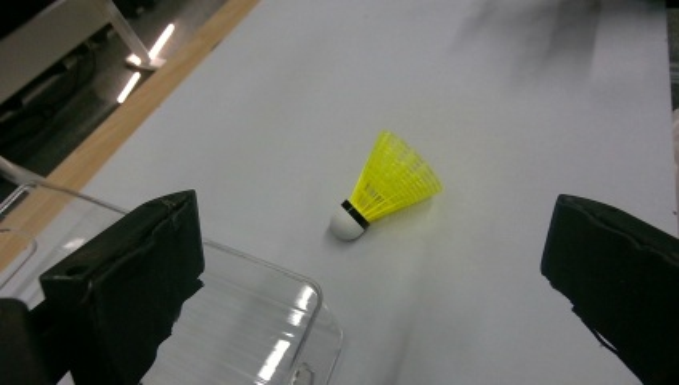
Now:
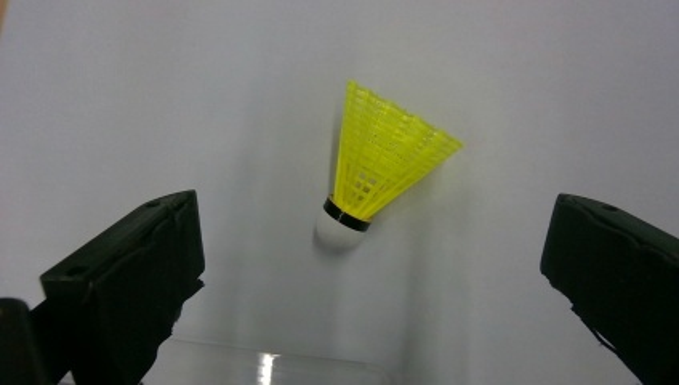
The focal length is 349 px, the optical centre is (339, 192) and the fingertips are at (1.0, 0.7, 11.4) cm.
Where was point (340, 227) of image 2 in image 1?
[350, 219]
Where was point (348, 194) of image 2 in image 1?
[362, 200]
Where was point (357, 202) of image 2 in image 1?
[367, 208]
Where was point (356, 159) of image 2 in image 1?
[374, 179]
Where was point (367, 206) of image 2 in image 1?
[373, 211]
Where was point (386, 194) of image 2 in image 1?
[387, 207]
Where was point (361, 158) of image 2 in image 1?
[378, 178]
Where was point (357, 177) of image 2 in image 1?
[372, 189]
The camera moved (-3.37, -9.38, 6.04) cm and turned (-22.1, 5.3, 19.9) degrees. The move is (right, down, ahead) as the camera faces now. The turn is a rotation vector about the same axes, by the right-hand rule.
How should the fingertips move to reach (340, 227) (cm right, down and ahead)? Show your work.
Same point in image 1: (350, 219)
Lens distortion: small
With the camera's turn undone = (350, 219) rotated by (22.1, -5.3, -19.9) degrees = (302, 84)
Parallax in y = 84 − 227 = -143 px
Pixels from centre = 84 − 192 = -108 px
Depth = (focal length × move down − pixels from centre × move ahead) ÷ parallax = (349 × (-9.38) − (-108) × 6.04) ÷ (-143) = (-3273.62 − (-652.32)) ÷ (-143) = -2621.3 ÷ (-143) = 18.3 cm
Right of the camera = (x − centre x) × depth ÷ focal length = (340 − 339) × 18.3 ÷ 349 = 0.1 cm
Down from the camera = (y − centre y) × depth ÷ focal length = (227 − 192) × 18.3 ÷ 349 = 1.8 cm
Offset = (right, down, depth) − fingertips = (0.1, 1.8, 18.3) − (1.0, 0.7, 11.4) = (-0.9, 1.1, 6.9) cm
Is that point where the fingertips would close? no
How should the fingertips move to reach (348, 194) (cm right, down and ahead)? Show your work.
Same point in image 1: (362, 200)
Lens distortion: small
With the camera's turn undone = (362, 200) rotated by (22.1, -5.3, -19.9) degrees = (307, 59)
Parallax in y = 59 − 194 = -135 px
Pixels from centre = 59 − 192 = -133 px
Depth = (focal length × move down − pixels from centre × move ahead) ÷ parallax = (349 × (-9.38) − (-133) × 6.04) ÷ (-135) = (-3273.62 − (-803.32)) ÷ (-135) = -2470.3 ÷ (-135) = 18.3 cm
Right of the camera = (x − centre x) × depth ÷ focal length = (348 − 339) × 18.3 ÷ 349 = 0.5 cm
Down from the camera = (y − centre y) × depth ÷ focal length = (194 − 192) × 18.3 ÷ 349 = 0.1 cm
Offset = (right, down, depth) − fingertips = (0.5, 0.1, 18.3) − (1.0, 0.7, 11.4) = (-0.5, -0.6, 6.9) cm
Is that point where the fingertips would close? no
